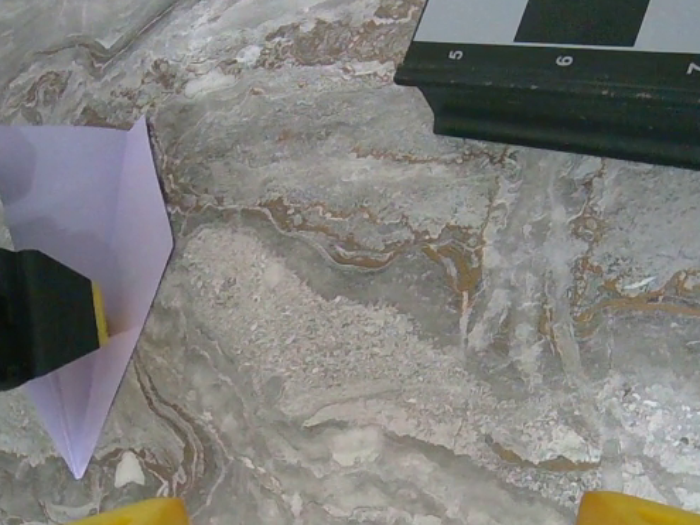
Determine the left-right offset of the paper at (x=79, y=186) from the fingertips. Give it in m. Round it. Left: 0.19 metres.
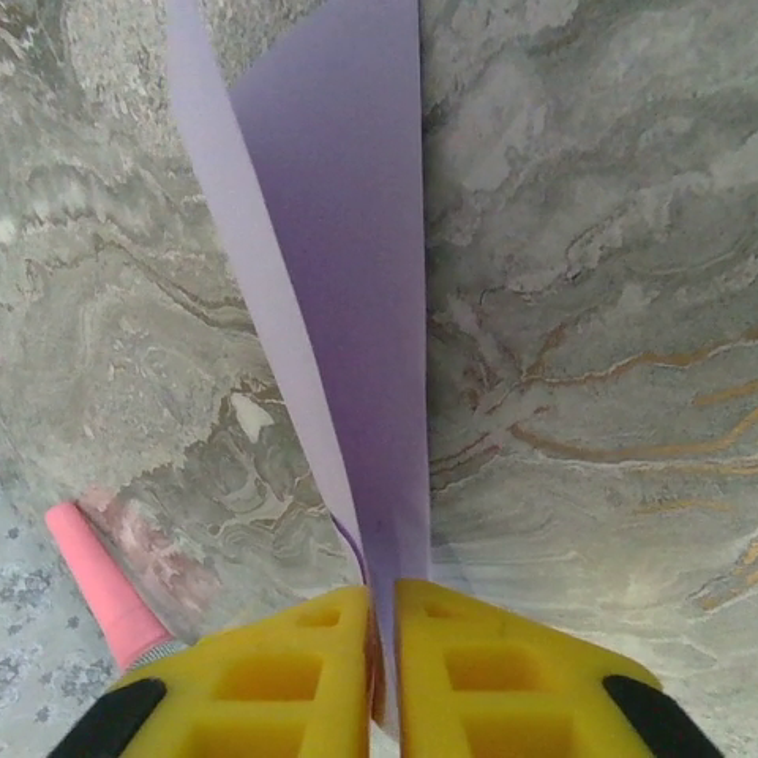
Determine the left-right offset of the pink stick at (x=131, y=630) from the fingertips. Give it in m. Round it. Left: 0.15 metres.
